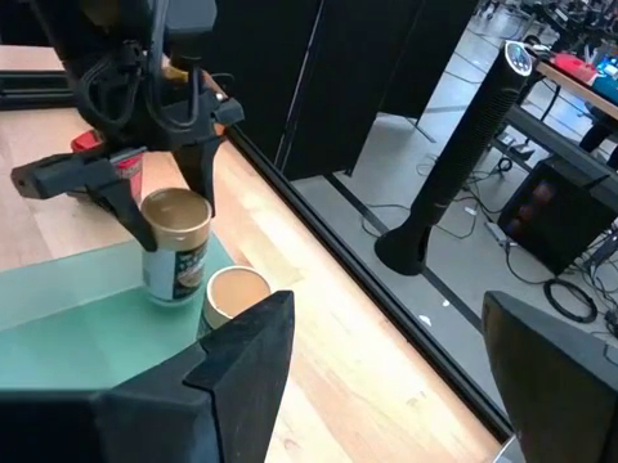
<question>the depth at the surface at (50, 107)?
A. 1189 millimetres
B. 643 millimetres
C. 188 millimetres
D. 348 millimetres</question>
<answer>B</answer>
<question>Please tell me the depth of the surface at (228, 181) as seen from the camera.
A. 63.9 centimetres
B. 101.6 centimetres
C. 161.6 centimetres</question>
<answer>A</answer>
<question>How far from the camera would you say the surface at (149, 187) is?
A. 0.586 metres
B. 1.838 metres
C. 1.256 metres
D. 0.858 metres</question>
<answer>A</answer>
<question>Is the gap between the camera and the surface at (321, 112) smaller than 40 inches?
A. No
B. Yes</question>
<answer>A</answer>
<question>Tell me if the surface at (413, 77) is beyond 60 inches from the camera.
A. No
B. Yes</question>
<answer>B</answer>
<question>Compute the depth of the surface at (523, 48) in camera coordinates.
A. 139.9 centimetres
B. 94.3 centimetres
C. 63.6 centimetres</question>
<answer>A</answer>
